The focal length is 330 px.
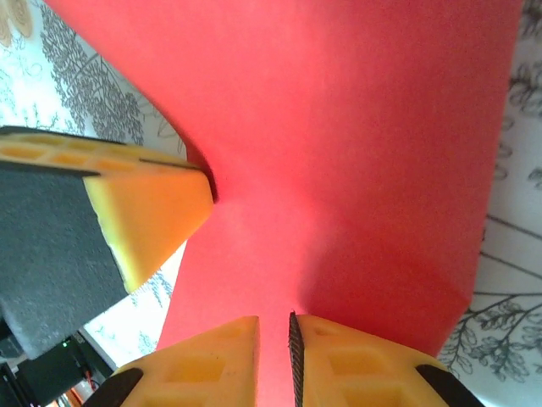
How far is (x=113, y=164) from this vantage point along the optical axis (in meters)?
0.096

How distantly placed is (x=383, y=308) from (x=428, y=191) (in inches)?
1.39

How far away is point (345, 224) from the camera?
0.087 m

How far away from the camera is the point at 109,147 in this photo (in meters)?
0.114

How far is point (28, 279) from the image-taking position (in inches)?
3.33

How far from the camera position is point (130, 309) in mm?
236

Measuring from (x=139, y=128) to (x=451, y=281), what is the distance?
12.1cm

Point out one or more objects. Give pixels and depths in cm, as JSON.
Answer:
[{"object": "red paper", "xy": [356, 127], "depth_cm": 7.4}]

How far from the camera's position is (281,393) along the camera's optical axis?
12.2 cm

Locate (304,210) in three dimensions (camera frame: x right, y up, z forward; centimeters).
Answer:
(0.9, -0.2, 9.4)

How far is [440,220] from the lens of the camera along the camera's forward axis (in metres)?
0.070

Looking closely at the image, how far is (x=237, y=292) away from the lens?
0.125 meters

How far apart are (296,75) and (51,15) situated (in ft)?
0.443

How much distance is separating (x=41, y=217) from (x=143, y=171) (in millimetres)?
27

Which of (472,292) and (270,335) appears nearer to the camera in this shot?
(472,292)

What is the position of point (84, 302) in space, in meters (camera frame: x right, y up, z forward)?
(-0.053, -0.027, 0.091)

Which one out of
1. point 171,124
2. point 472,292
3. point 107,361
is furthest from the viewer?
point 107,361

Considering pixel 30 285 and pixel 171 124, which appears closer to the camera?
pixel 30 285
